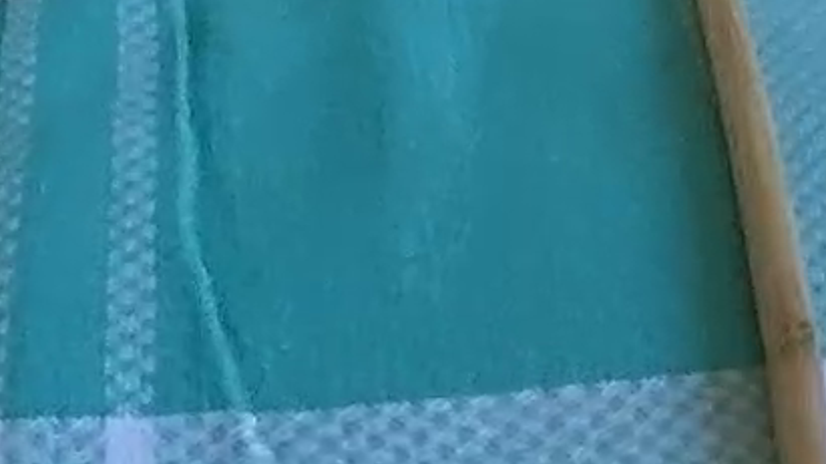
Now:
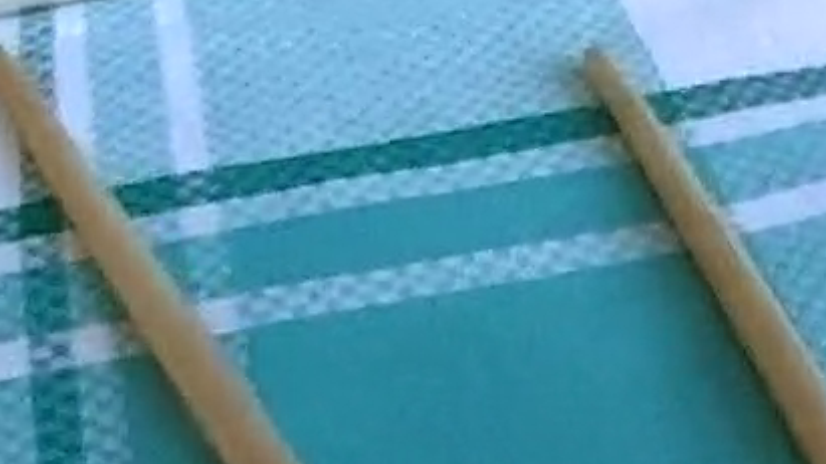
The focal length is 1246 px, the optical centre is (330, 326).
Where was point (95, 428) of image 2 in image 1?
out of view
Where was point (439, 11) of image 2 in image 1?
out of view
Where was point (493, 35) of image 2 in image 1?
out of view
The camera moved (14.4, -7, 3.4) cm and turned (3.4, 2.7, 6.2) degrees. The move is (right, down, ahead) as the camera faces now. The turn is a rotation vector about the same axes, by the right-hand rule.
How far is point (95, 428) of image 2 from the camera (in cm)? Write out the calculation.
Same point in image 1: out of view, so can't triangulate
Depth ≈ 14.4 cm
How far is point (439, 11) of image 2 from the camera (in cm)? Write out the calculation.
Same point in image 1: out of view, so can't triangulate
Depth ≈ 18.9 cm
